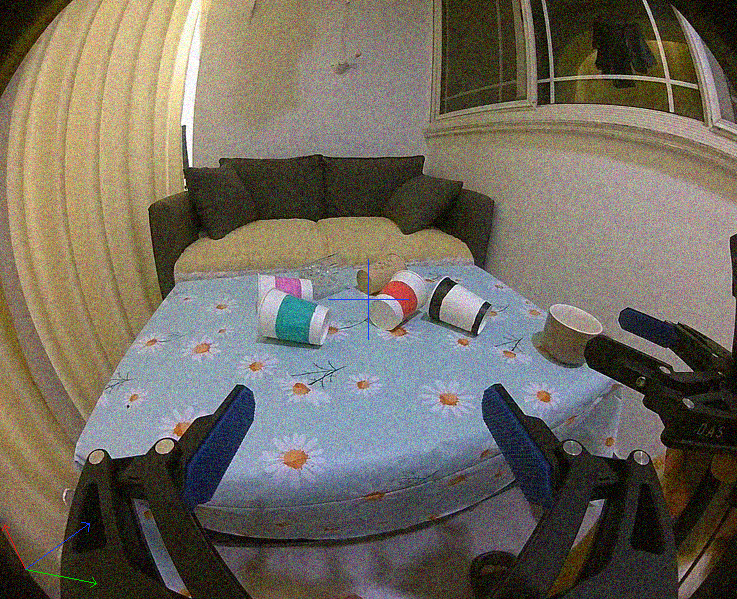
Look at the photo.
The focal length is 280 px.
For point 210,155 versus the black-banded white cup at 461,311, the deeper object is point 210,155.
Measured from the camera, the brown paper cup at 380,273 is 21.2 inches away.
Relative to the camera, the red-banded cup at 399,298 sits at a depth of 16.9 inches.
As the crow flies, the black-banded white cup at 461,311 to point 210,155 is 61.1 inches.
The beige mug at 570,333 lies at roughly 13.3 inches from the camera.
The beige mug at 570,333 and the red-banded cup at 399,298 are 10.5 inches apart.
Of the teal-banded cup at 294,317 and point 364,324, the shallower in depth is the teal-banded cup at 294,317.
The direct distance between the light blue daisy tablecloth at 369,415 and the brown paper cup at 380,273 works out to 12.2 inches.
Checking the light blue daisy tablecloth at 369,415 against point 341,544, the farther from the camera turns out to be point 341,544.
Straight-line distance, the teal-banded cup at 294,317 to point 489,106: 46.3 inches.
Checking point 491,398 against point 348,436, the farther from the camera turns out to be point 348,436.
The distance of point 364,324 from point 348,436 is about 8.8 inches.
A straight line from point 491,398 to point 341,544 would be 23.0 inches long.
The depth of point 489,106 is 35.4 inches.
